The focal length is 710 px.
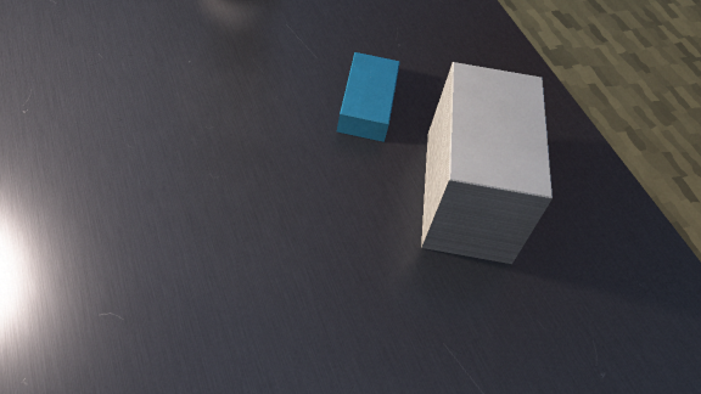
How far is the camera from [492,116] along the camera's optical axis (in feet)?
1.702

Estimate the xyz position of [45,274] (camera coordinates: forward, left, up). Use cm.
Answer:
(48.8, 21.2, -5.4)

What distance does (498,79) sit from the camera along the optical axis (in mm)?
543

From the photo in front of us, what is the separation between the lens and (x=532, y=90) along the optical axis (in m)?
0.541

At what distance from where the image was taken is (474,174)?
48.4cm

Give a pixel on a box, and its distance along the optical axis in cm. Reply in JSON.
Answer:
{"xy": [486, 164], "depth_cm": 49.0}

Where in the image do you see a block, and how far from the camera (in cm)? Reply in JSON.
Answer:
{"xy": [369, 97], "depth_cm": 60.0}

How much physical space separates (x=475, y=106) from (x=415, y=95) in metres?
0.128

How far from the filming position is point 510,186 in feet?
1.581

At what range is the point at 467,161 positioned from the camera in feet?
1.607

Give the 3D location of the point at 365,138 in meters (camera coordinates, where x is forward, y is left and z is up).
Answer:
(0.605, -0.013, 0.050)

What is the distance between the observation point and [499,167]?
1.610 ft

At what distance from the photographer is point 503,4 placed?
1803 mm

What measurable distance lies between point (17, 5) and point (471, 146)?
1.457ft
